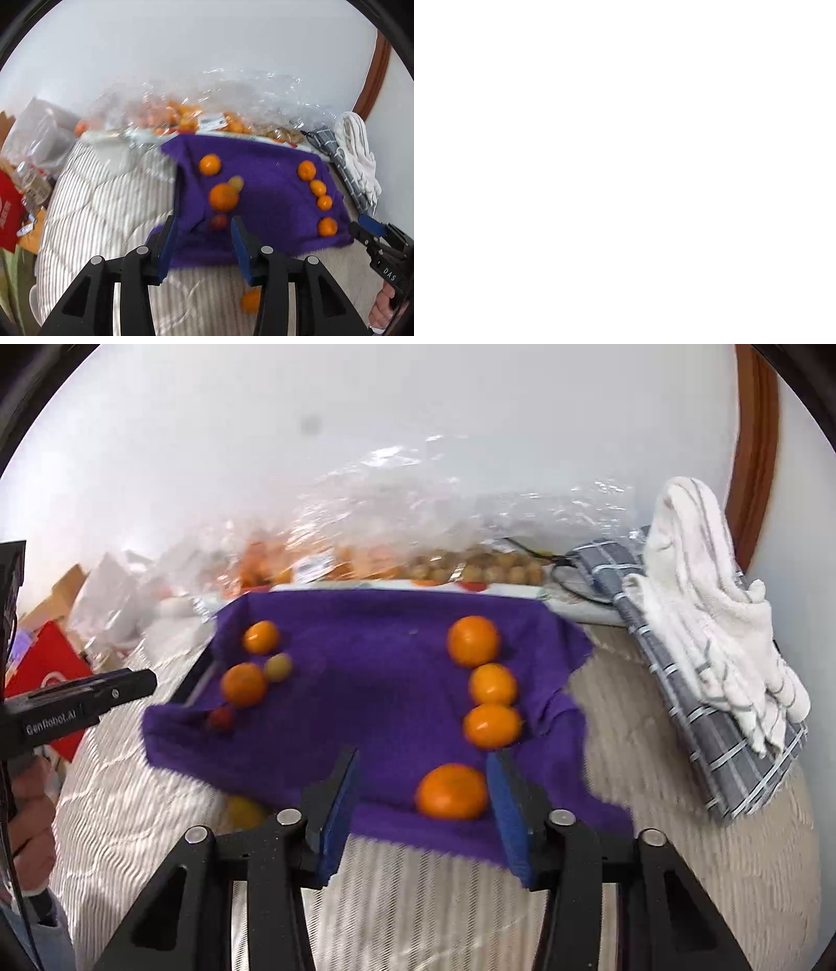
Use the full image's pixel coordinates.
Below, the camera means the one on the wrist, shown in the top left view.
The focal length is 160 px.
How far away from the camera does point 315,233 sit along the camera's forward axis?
0.712 ft

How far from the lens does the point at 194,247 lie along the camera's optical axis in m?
0.164

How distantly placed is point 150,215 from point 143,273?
0.521ft

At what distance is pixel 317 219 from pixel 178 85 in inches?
16.14

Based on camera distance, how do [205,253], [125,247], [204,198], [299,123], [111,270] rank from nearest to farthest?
[111,270]
[205,253]
[125,247]
[204,198]
[299,123]

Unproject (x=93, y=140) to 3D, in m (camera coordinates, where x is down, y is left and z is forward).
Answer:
(-0.079, 0.228, 0.260)

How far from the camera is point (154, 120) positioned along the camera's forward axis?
0.273m

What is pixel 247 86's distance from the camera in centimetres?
31.4

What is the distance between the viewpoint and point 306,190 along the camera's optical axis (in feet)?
0.902

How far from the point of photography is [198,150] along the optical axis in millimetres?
275

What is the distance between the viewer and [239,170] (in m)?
0.279

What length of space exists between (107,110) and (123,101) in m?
0.039

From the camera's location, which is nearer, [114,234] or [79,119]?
[114,234]

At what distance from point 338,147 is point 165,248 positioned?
463 mm

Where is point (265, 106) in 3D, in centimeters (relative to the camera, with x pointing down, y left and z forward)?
(-17.8, -14.6, 33.5)

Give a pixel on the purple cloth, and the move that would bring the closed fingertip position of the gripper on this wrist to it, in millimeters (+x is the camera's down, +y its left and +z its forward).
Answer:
(264, 181), offset (-31, -108, 143)

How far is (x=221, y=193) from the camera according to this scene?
20.9cm

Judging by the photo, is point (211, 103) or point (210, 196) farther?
point (211, 103)
